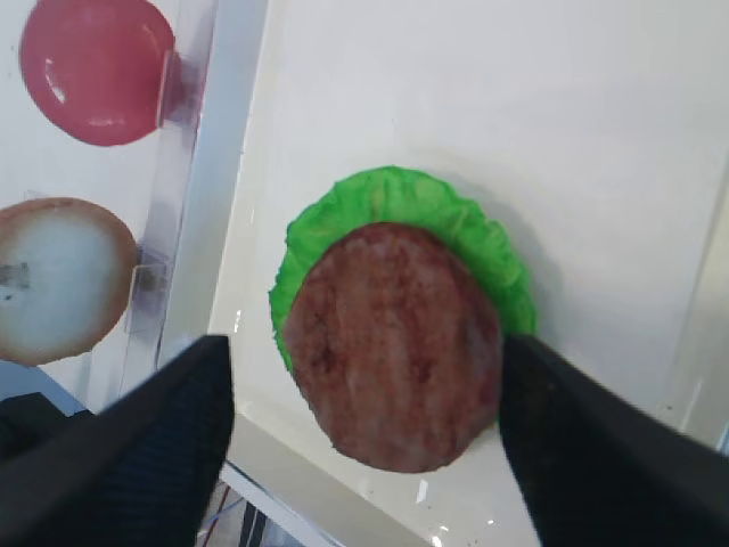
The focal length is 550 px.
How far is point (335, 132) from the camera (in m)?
0.264
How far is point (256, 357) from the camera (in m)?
0.307
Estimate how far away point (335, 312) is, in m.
0.214
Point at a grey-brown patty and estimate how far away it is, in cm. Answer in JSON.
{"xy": [393, 333], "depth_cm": 19.8}
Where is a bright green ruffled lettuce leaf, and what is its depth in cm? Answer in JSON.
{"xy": [385, 194], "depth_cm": 22.7}
